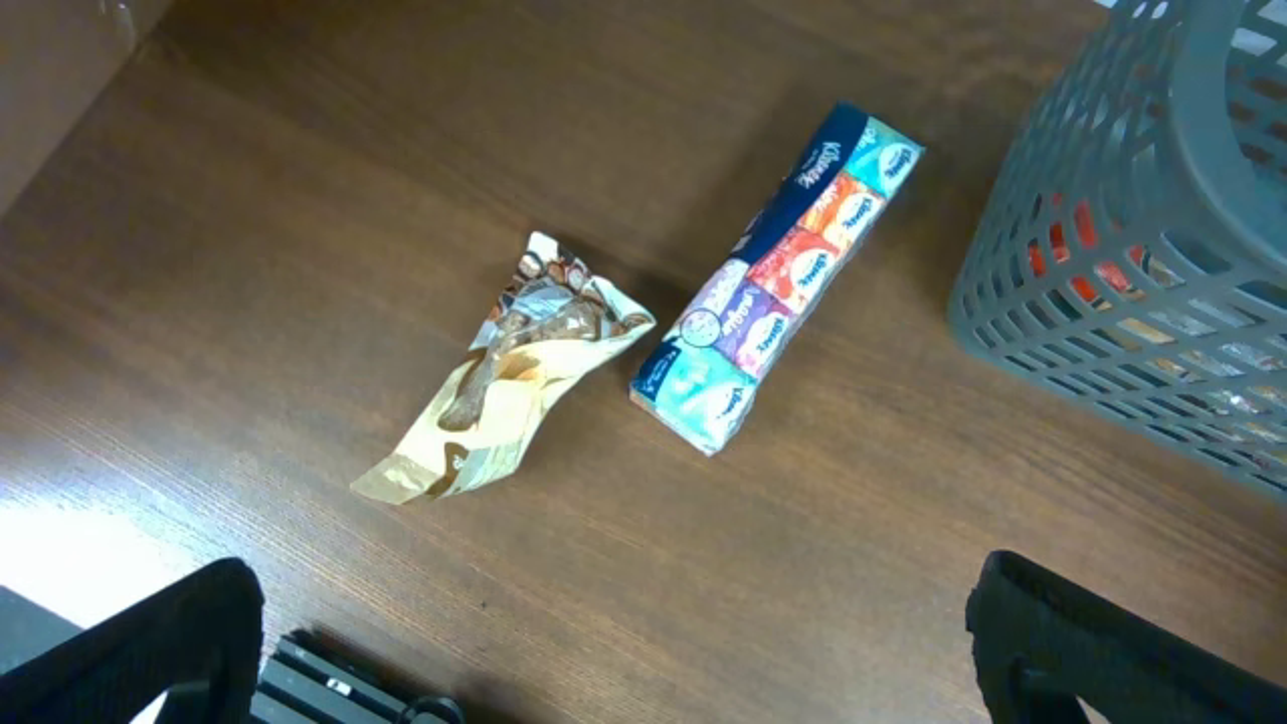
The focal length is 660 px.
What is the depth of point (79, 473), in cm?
45.0
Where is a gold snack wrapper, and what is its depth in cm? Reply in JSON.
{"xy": [566, 322], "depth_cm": 43.2}
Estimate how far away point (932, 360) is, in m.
0.493
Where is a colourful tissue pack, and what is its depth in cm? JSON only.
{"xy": [698, 379], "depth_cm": 41.9}
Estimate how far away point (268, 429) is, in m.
0.461
